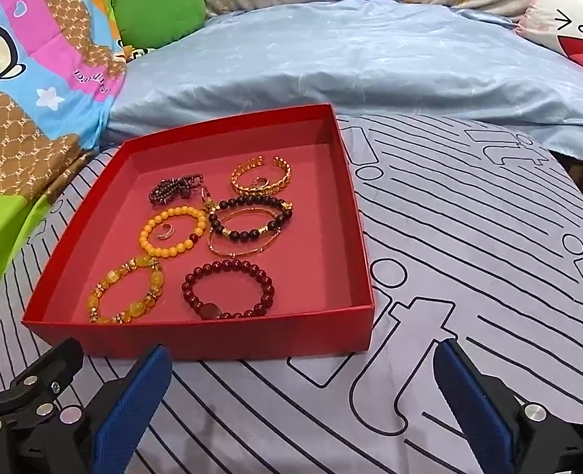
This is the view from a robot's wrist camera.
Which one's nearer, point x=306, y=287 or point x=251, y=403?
point x=251, y=403

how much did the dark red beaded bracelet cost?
i can't tell its price from a photo.

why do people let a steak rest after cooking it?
resting helps the meat hold on to its juices when you cut it.

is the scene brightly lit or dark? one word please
bright

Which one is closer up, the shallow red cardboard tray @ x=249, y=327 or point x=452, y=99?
shallow red cardboard tray @ x=249, y=327

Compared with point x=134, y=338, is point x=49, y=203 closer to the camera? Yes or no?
no

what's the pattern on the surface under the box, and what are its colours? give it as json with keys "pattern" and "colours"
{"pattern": "lines and outlined shapes", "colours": ["white", "black"]}

